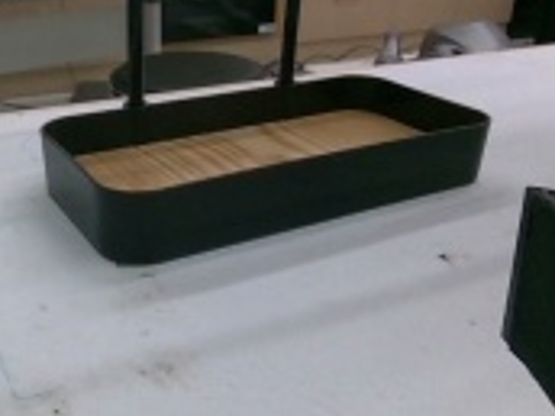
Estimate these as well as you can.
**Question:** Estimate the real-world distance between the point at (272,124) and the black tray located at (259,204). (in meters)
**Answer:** ~0.112 meters.

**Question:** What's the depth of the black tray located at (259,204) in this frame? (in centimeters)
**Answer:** ~27.9 centimeters.

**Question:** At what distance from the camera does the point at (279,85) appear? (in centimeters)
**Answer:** ~38.5 centimeters.

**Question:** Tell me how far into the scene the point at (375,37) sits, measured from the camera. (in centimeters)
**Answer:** ~322.9 centimeters.

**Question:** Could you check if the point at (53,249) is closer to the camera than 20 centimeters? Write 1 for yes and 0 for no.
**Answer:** 0

